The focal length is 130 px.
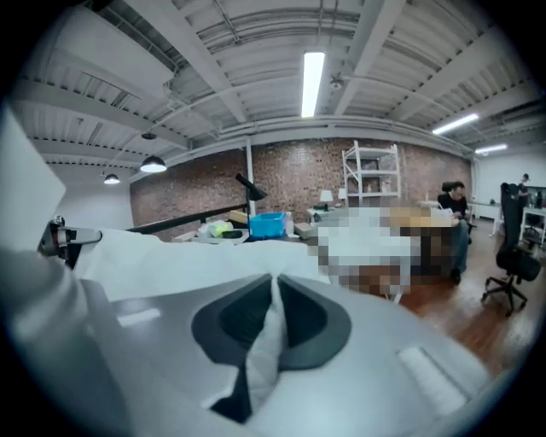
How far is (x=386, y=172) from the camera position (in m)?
1.936

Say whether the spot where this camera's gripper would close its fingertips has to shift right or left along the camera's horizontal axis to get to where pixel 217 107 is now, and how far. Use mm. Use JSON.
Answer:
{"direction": "left", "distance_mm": 1117}

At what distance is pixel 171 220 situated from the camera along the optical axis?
1.001 m

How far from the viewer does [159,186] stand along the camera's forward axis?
3.530 meters

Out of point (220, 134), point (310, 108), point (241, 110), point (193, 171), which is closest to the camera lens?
point (310, 108)

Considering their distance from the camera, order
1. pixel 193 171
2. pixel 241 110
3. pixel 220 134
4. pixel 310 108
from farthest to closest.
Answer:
1. pixel 193 171
2. pixel 220 134
3. pixel 241 110
4. pixel 310 108

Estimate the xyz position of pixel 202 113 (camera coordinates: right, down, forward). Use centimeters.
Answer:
(-143.7, -198.8, 200.3)

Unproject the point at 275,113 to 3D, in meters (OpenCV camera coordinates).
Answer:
(0.035, -2.227, 2.448)

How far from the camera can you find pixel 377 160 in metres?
2.445

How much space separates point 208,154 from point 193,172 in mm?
718

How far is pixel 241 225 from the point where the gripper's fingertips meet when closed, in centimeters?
115.0

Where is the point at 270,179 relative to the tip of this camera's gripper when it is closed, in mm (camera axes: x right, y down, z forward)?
(-75, -823, 2797)

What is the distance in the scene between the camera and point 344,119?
2084 millimetres

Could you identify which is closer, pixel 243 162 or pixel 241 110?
pixel 241 110

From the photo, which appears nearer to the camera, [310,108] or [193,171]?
[310,108]

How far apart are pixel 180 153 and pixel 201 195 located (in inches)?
64.37

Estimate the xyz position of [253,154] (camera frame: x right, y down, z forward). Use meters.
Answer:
(-0.492, -1.390, 2.903)

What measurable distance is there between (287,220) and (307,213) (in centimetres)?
187.9

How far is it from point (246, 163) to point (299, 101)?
177.3 centimetres

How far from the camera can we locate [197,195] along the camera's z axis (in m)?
3.284

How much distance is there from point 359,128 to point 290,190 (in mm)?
2279

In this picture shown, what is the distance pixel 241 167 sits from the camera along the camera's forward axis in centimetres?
299.0

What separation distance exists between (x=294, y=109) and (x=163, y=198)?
184.75 inches

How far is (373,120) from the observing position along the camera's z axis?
190.4 centimetres

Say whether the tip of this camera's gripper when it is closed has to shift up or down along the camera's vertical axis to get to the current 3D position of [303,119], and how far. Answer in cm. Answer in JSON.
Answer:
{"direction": "up", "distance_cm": 193.8}

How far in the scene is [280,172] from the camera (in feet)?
9.366

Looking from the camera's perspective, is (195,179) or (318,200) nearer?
(318,200)
